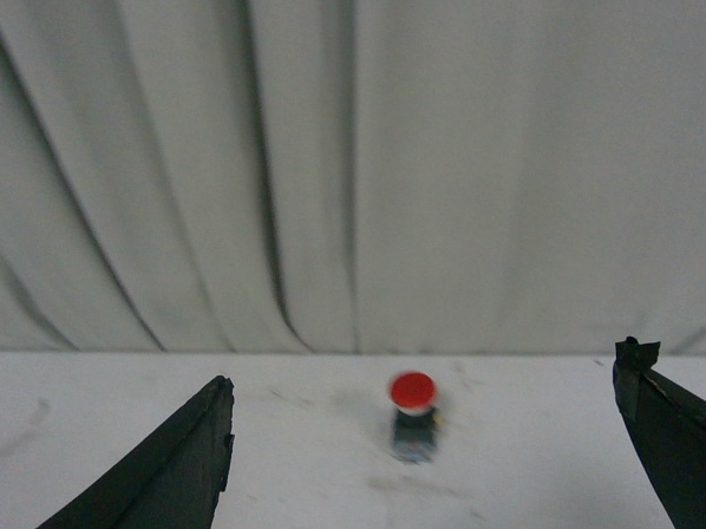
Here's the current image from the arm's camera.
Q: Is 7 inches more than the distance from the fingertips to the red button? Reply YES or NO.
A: NO
